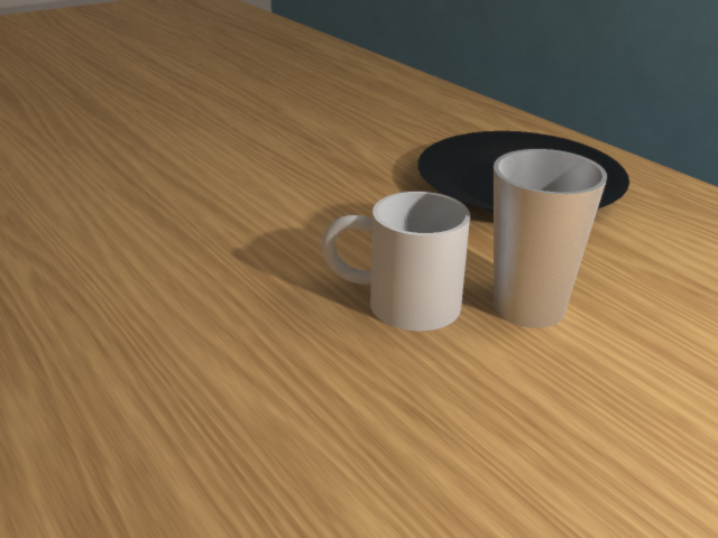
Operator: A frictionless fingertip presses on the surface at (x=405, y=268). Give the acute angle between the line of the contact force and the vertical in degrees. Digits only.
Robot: 90
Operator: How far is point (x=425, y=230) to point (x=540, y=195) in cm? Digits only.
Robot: 10.8
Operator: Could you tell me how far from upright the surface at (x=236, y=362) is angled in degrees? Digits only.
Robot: 90
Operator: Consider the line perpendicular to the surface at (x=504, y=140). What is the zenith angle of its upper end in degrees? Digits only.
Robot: 24
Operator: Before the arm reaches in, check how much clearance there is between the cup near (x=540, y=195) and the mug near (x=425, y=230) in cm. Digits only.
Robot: 1.6
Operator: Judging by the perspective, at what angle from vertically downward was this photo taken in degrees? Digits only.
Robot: 59
